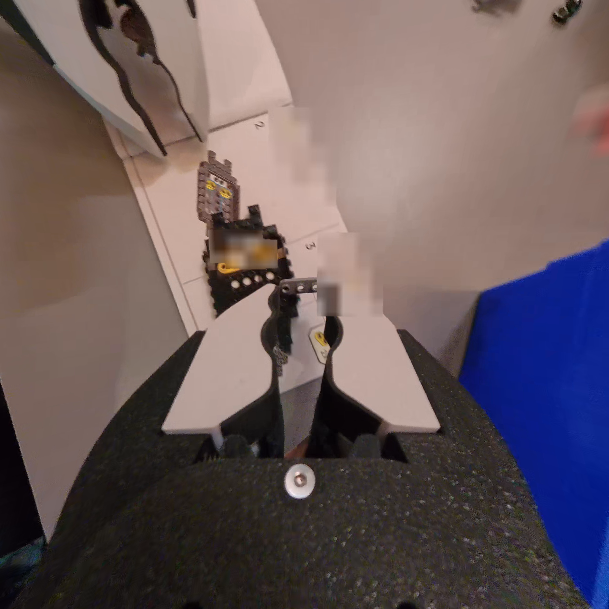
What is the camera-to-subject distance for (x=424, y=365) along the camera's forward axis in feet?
0.260

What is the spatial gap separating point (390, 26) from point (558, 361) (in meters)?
0.258

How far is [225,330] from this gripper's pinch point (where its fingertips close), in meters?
0.060

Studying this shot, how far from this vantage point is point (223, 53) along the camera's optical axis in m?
0.188

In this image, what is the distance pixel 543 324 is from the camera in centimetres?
12.0

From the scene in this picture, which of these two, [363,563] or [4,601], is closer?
[363,563]

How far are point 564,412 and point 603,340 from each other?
30 mm

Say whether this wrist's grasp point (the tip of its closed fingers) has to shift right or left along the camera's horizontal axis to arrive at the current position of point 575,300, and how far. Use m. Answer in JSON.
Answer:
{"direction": "right", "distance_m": 0.116}

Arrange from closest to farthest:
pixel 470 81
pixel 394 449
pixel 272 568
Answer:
1. pixel 272 568
2. pixel 394 449
3. pixel 470 81

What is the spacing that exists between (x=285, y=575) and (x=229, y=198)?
0.189 m

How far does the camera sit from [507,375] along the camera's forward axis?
0.132 m

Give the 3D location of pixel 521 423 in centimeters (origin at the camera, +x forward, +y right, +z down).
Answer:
(11.4, 9.7, 5.3)

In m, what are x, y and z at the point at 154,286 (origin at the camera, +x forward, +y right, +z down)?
(0.175, -0.103, -0.012)

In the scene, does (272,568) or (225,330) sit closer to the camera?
(272,568)

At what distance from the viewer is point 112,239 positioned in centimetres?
17.6

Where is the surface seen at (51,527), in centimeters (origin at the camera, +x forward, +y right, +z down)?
(16.0, -15.8, 14.0)

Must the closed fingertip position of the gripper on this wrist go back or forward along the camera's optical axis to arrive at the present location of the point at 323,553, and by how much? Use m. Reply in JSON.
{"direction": "back", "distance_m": 0.103}

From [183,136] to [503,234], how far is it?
241 mm

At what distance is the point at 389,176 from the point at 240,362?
0.176 m

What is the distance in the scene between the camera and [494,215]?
0.188 metres

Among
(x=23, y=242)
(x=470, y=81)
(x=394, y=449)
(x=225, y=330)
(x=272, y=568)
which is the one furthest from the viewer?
(x=470, y=81)

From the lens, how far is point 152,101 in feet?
0.601

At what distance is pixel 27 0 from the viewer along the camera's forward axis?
11.1 cm

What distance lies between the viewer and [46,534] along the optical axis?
0.160 m

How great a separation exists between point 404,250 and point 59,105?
0.268 metres

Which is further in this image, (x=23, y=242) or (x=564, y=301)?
(x=23, y=242)

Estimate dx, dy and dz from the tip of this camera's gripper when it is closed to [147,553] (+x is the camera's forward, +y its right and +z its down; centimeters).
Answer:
(-10.3, -2.4, 5.0)
